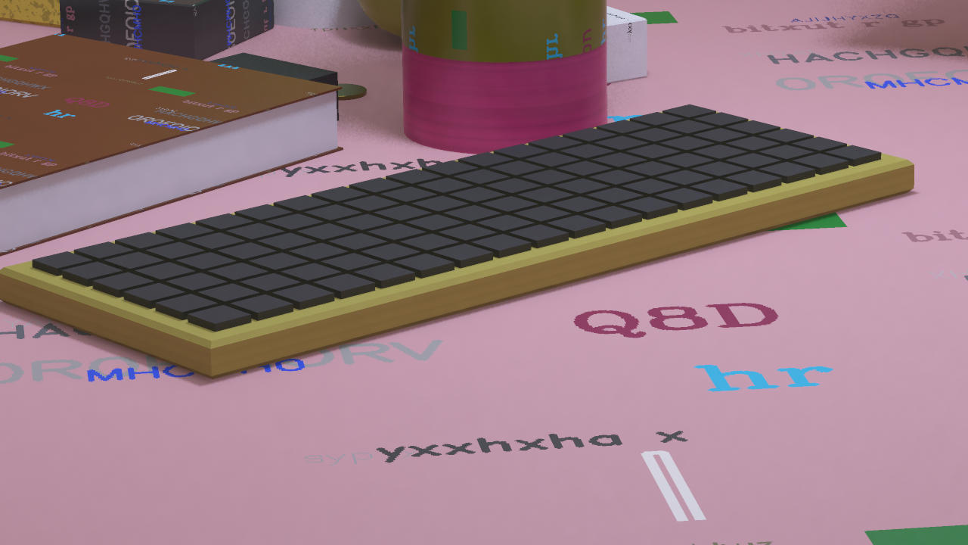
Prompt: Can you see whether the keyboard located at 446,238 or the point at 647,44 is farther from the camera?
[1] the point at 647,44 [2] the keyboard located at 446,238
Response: [1] the point at 647,44

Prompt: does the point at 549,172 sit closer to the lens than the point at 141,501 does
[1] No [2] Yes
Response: [1] No

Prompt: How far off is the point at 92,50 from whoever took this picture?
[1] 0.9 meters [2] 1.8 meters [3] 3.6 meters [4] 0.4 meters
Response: [2] 1.8 meters

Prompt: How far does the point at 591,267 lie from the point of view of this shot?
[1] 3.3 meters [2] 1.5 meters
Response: [2] 1.5 meters

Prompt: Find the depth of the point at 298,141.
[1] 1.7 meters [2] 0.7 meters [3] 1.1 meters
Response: [1] 1.7 meters

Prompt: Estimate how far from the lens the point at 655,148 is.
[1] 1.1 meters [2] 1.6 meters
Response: [2] 1.6 meters

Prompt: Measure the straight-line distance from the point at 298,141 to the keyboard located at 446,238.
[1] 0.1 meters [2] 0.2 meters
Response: [2] 0.2 meters

